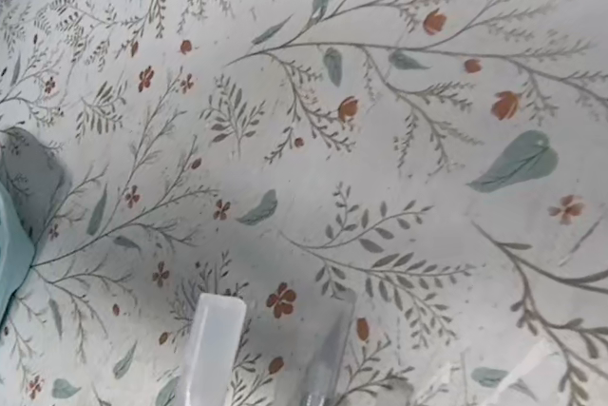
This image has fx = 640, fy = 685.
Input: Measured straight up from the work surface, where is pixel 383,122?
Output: 0.000 meters
